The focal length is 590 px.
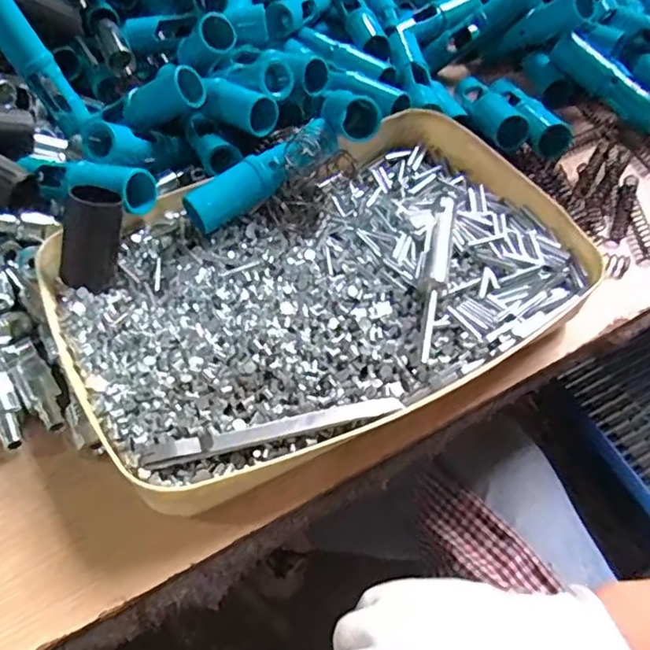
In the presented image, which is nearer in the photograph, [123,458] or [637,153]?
[123,458]

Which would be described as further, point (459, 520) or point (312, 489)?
point (459, 520)

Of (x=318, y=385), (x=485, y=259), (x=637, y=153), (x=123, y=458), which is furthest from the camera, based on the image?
(x=637, y=153)

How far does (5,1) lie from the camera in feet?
1.44

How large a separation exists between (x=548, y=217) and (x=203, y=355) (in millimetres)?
256

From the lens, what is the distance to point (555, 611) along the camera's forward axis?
0.25 meters

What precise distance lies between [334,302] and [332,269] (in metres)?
0.03

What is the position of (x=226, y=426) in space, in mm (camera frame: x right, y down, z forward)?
(-53, 54, 315)

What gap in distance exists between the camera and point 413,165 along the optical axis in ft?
1.60

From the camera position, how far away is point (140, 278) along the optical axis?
1.313ft

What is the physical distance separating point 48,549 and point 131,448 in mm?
80

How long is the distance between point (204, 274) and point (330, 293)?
0.282 ft

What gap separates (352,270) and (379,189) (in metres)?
0.11

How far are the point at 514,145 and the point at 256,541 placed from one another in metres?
0.37

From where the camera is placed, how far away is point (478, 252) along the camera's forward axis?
40.4 centimetres

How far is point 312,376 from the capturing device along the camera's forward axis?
1.101ft

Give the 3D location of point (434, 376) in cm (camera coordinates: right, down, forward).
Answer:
(6.4, 3.0, 34.0)

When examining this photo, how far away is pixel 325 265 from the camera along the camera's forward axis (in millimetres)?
397

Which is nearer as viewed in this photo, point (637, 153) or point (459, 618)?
point (459, 618)

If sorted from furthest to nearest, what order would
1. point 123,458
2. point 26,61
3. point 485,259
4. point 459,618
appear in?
point 26,61
point 485,259
point 123,458
point 459,618

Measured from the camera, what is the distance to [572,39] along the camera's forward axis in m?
0.55

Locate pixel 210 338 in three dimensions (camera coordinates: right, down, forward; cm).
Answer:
(-6.8, 0.8, 35.1)

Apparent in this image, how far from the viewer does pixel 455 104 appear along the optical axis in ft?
1.77
